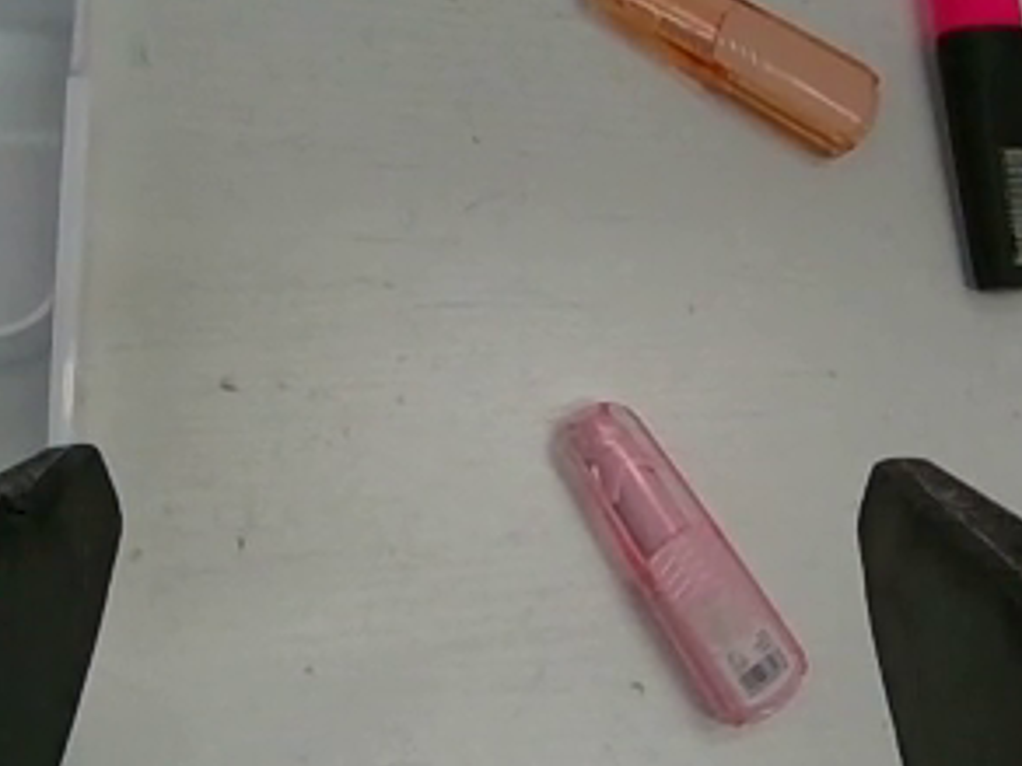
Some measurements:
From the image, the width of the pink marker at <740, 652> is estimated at 2.5 cm.
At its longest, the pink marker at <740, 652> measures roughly 8.4 cm.
